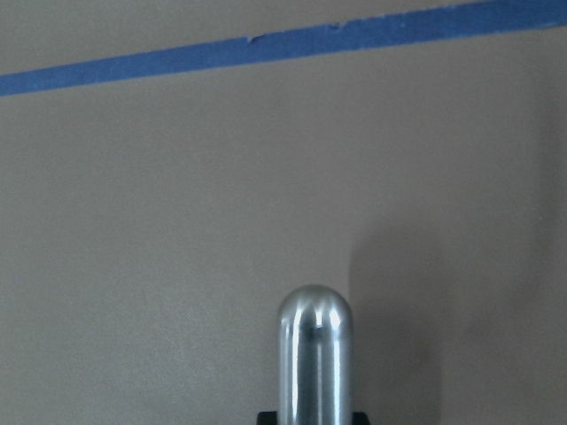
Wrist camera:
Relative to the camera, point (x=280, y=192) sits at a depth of 0.157 meters.
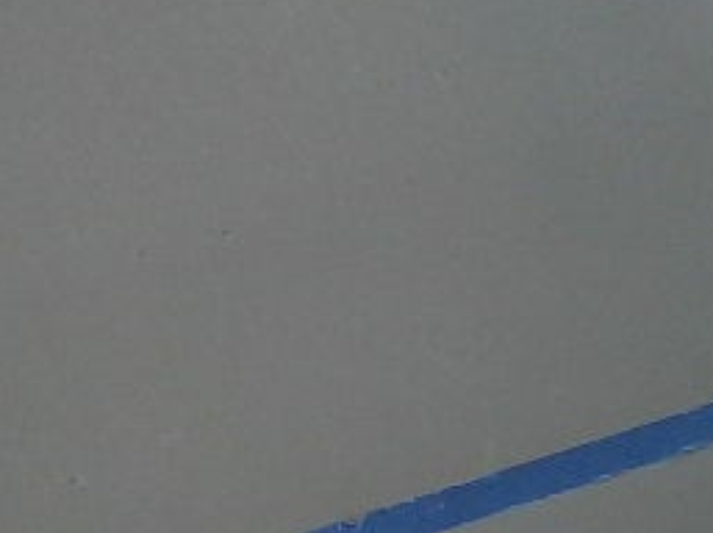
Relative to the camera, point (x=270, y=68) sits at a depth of 0.327 meters.
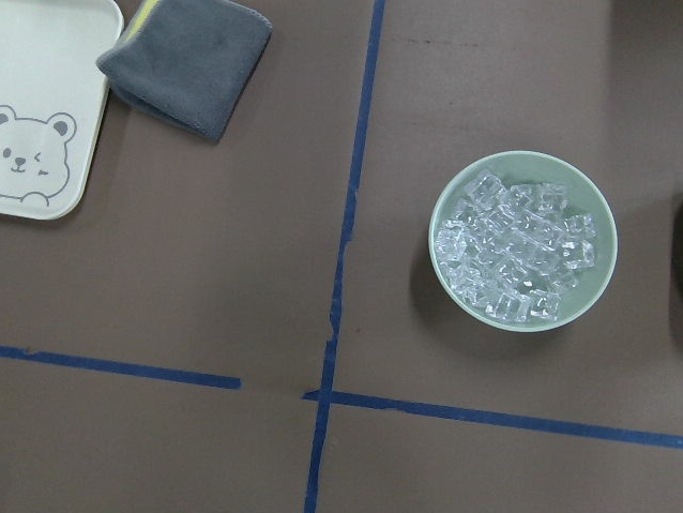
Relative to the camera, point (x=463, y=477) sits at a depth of 0.396 meters.
